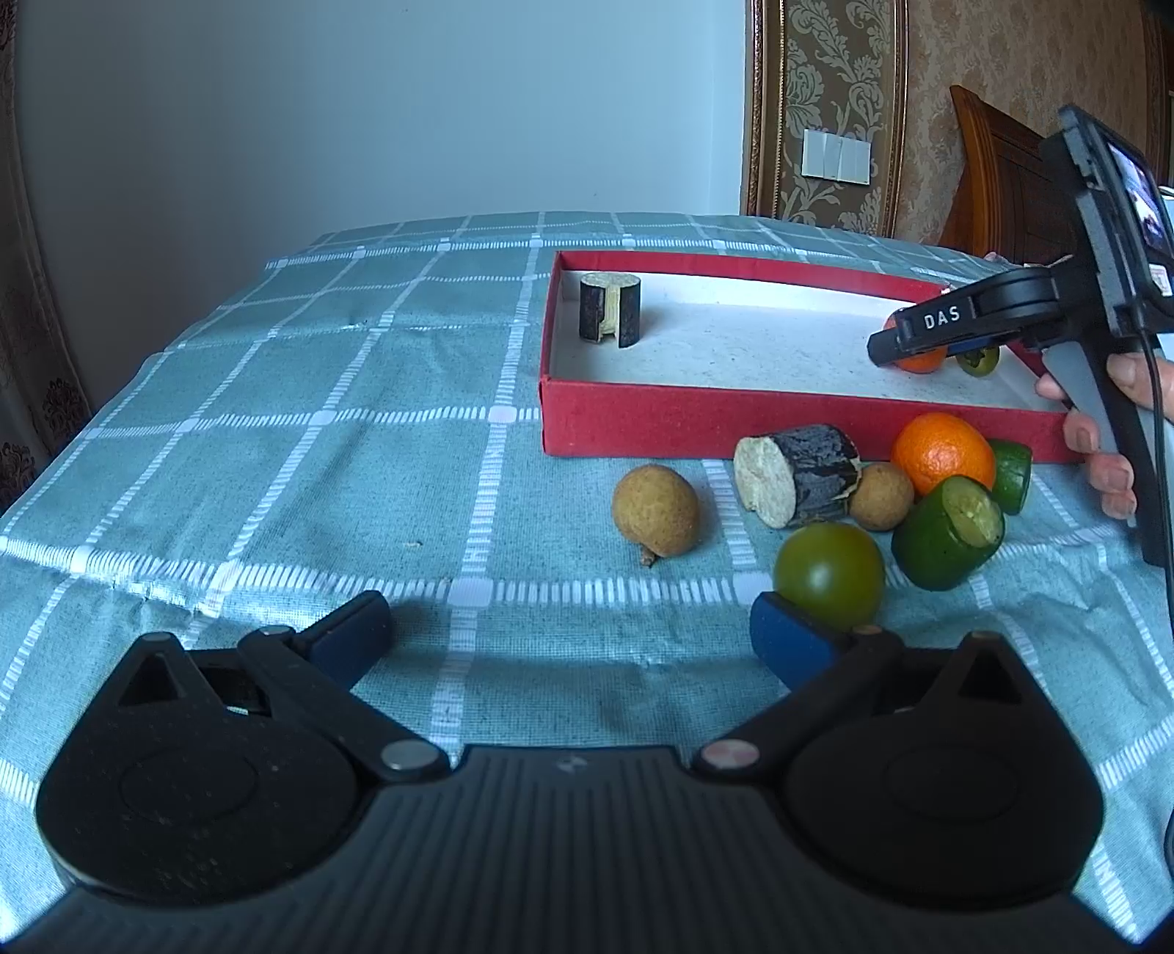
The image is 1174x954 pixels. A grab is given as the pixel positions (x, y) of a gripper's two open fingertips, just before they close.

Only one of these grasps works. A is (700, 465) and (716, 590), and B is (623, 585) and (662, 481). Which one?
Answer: B

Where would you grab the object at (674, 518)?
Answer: [[578, 520], [729, 539]]

